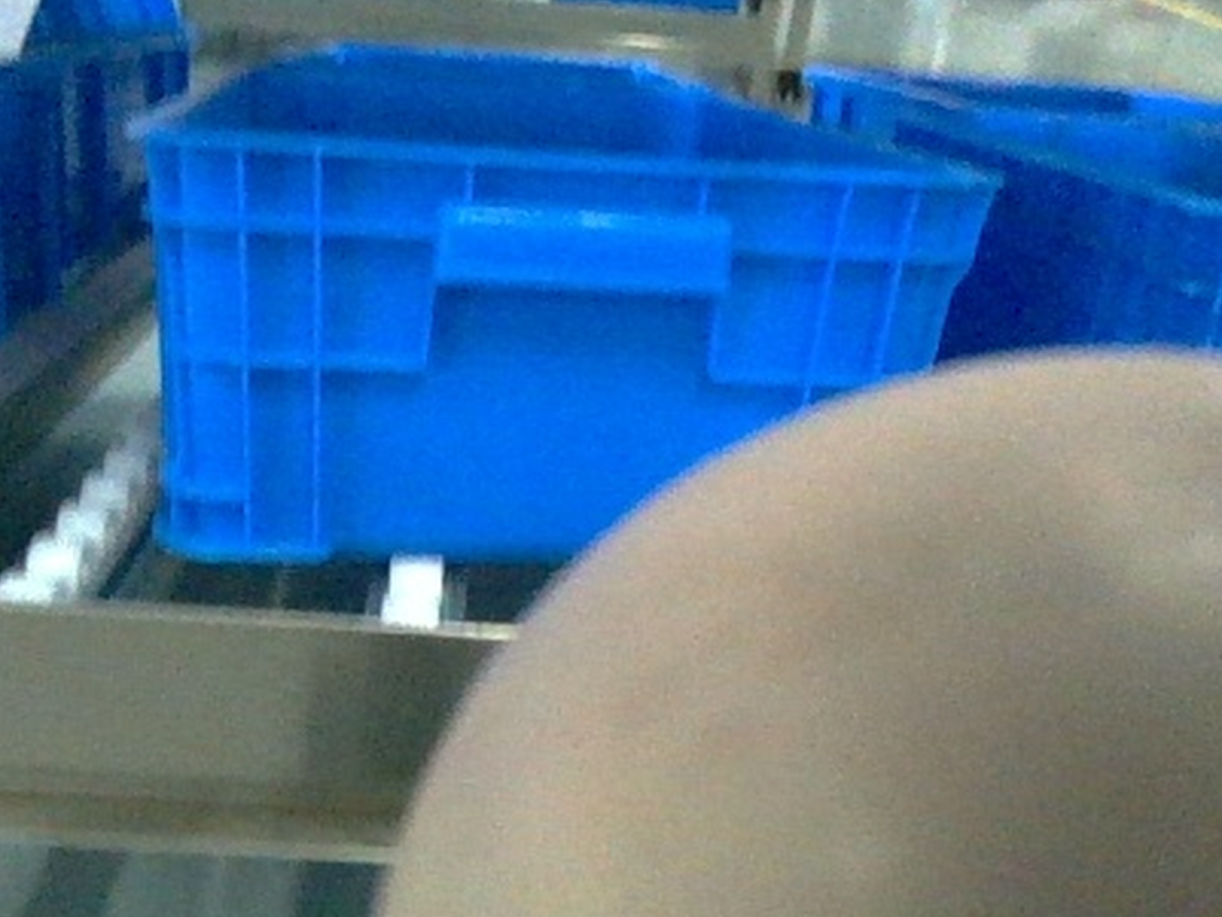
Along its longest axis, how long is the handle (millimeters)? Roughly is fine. approx. 106 millimeters
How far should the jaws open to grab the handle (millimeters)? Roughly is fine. approx. 28 millimeters
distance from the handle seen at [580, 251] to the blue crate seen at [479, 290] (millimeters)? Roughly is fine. approx. 42 millimeters
